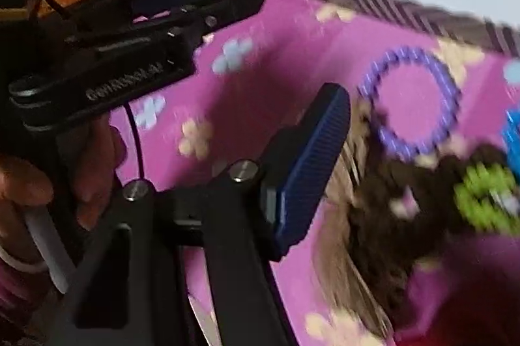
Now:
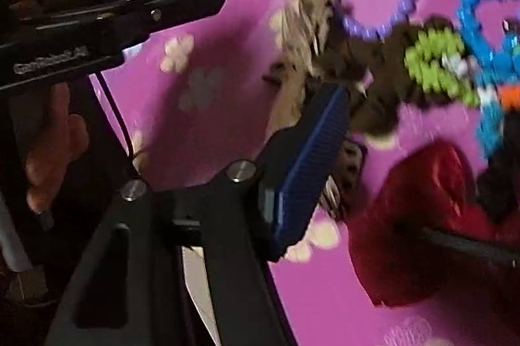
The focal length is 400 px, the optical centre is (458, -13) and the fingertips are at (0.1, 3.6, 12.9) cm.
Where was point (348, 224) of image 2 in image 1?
[397, 342]
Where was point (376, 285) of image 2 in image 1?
out of view
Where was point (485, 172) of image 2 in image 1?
out of view
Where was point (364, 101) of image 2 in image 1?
[409, 229]
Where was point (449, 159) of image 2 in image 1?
[500, 293]
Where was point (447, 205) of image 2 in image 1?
[500, 339]
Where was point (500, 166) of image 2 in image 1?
out of view
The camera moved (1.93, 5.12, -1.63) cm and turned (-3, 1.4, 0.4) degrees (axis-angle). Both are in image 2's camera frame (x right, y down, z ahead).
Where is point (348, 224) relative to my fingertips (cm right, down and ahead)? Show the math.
Match in image 1: (397, 342)
Lens distortion: too large to triangulate
Depth by eye ≈ 14.9 cm
Right of the camera ≈ -4.9 cm
Down from the camera ≈ 10.5 cm
From the fingertips = (right, down, depth) − fingertips = (-4.9, 10.5, 14.9) − (0.1, 3.6, 12.9) = (-5.0, 6.9, 2.0) cm
Between the fingers? no
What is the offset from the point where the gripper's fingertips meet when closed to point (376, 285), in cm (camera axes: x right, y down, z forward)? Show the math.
Match in image 1: out of view, so can't triangulate
Depth by eye ≈ 13.1 cm
Right of the camera ≈ -3.4 cm
Down from the camera ≈ 12.6 cm
From the fingertips = (right, down, depth) − fingertips = (-3.4, 12.6, 13.1) − (0.1, 3.6, 12.9) = (-3.5, 9.0, 0.2) cm
Between the fingers? no
